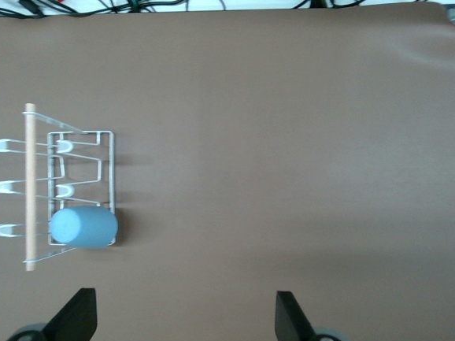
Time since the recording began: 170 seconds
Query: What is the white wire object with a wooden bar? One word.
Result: Rack
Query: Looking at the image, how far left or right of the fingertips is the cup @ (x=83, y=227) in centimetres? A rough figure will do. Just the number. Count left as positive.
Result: +18
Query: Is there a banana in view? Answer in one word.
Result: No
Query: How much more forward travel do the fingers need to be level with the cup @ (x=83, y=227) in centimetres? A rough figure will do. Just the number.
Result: 30
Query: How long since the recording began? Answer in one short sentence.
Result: It has been 170 seconds since the recording began.
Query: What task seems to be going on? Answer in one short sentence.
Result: The robot seems to be handling a cup at a wire rack.
